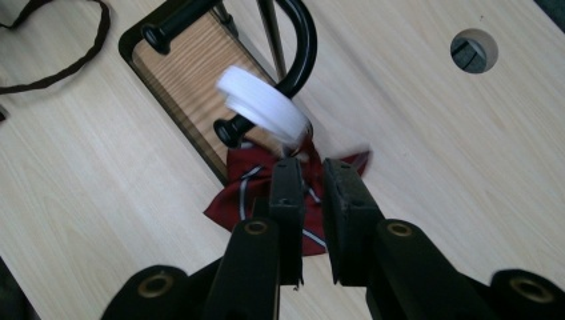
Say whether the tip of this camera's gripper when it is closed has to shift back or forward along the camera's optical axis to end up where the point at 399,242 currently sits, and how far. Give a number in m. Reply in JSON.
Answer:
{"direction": "back", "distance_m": 0.049}

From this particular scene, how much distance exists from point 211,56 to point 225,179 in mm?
126

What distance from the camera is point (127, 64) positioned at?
12.08 inches

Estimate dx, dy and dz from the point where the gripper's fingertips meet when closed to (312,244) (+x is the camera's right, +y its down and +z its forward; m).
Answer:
(0.021, 0.073, 0.166)

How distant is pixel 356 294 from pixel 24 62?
425mm

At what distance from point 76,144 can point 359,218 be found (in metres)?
0.33

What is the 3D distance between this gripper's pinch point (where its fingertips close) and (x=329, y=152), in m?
0.19

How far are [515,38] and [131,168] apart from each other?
42.2cm

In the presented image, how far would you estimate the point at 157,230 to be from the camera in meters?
0.29

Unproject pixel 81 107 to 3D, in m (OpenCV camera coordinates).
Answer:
(-0.211, -0.057, 0.304)

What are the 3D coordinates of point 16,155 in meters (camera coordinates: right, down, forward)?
(-0.277, -0.006, 0.301)

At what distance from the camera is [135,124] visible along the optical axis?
0.30 meters

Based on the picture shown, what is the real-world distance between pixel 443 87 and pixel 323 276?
229 millimetres

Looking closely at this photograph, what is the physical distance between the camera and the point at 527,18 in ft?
0.99

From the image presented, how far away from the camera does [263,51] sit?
305 millimetres

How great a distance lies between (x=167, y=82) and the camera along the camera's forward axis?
0.29m

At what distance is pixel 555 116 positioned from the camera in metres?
0.29

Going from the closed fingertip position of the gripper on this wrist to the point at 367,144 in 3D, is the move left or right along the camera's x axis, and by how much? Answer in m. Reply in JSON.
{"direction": "right", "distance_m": 0.078}

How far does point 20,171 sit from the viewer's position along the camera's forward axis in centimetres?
29.9

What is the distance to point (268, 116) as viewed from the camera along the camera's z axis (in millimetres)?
103

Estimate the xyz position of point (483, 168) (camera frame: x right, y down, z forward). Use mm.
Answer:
(204, 8, 290)

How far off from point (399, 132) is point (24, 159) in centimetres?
39.0
